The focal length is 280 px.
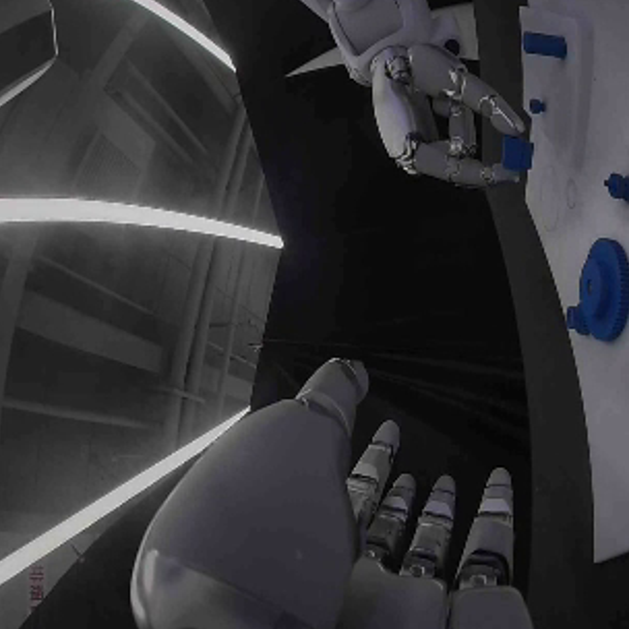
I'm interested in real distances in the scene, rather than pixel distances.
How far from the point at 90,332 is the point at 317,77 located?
6.251 feet

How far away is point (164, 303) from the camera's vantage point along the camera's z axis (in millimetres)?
2260

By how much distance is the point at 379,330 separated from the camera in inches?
49.56

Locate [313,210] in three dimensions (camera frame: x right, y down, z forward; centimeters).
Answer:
(-0.3, -48.0, 159.3)

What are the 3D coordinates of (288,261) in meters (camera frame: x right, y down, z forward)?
(-0.154, -0.258, 1.703)

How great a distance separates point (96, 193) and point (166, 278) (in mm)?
843

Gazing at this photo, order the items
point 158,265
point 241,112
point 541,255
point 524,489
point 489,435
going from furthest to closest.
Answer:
point 241,112 → point 158,265 → point 489,435 → point 524,489 → point 541,255

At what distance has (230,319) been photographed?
2.427m

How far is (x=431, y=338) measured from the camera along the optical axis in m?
1.140

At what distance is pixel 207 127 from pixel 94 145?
125.6 cm

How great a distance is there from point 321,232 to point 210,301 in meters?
1.132

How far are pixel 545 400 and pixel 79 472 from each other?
2631 mm

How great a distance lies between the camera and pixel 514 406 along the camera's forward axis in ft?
2.703

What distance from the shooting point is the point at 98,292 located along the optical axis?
1789 mm

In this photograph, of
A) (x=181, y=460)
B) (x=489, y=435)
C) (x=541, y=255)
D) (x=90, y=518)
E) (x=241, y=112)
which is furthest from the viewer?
(x=241, y=112)

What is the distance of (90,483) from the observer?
1615 mm

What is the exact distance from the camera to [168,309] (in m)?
2.292

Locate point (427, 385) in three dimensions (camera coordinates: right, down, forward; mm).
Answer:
(424, 201, 992)

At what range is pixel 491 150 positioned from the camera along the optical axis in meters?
0.555

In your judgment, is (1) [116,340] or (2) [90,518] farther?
(1) [116,340]

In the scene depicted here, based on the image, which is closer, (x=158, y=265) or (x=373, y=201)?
(x=373, y=201)

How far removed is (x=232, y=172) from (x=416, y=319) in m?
2.398
